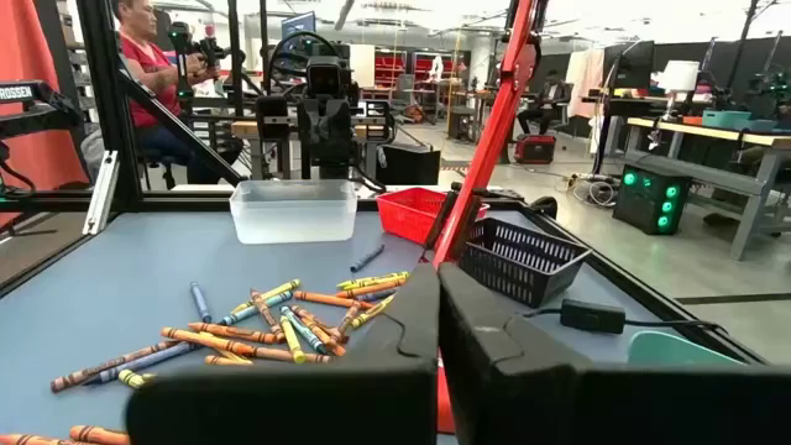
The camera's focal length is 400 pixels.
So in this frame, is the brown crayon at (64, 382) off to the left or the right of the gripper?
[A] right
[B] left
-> B
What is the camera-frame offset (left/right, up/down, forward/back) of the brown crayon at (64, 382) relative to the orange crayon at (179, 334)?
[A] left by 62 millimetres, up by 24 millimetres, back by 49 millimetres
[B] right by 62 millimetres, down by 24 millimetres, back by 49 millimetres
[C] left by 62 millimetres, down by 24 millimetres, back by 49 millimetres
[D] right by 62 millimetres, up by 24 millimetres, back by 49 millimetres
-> C
